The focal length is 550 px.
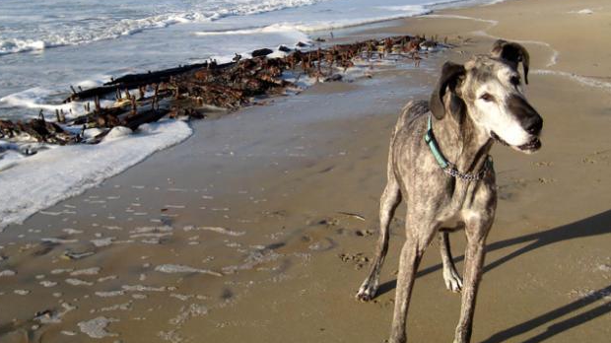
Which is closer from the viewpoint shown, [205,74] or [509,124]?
[509,124]

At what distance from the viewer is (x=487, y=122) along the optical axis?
3.09 m

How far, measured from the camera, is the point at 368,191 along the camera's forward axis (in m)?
6.08

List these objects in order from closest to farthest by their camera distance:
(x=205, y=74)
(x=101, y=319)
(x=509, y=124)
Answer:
(x=509, y=124), (x=101, y=319), (x=205, y=74)

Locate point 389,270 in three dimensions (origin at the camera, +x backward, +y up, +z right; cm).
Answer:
(-468, -85, 72)

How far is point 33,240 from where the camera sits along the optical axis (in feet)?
15.5

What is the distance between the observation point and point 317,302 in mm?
4135

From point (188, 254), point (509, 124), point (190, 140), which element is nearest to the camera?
point (509, 124)

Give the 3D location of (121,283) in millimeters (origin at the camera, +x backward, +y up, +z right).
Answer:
(-4238, -866, -1421)

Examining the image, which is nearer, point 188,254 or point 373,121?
point 188,254

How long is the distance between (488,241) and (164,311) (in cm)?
297

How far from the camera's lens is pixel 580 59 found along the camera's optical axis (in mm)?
11972

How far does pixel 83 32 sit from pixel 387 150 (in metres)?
11.2

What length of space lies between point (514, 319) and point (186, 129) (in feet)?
18.7

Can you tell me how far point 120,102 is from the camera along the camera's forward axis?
30.0ft

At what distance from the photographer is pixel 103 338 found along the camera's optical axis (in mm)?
3559

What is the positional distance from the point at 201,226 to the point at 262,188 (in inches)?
42.5

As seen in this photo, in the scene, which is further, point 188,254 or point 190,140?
point 190,140

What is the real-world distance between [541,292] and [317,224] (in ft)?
6.81

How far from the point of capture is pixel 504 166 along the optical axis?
658 centimetres

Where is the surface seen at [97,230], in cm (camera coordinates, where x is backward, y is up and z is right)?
(-506, -54, -192)

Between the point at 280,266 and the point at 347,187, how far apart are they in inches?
72.6

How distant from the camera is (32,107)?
809 cm
